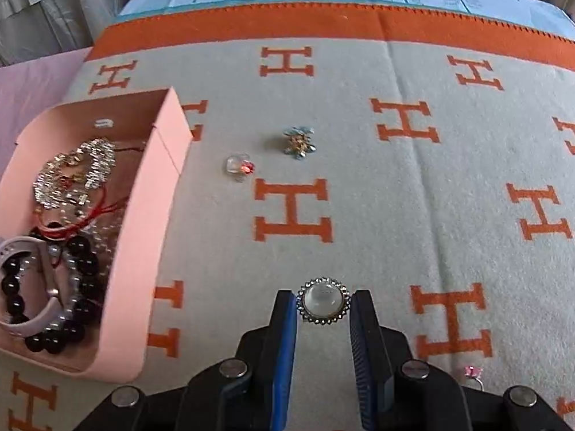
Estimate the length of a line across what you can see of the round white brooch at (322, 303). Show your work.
Actual size ~ 1.8 cm
Edges: (321, 325), (324, 277)
Size in pixels = sqrt((324 - 321)**2 + (325 - 277)**2) = 48 px
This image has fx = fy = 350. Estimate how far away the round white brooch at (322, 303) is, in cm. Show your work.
Depth = focal length * actual size / size in pixels = 350 * 1.8 / 48 = 13.1 cm
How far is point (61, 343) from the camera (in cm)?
15.7
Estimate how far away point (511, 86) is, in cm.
27.9
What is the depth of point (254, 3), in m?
0.340
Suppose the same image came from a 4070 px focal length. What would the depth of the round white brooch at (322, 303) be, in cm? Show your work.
Depth = focal length * actual size / size in pixels = 4070 * 1.8 / 48 = 152.6 cm
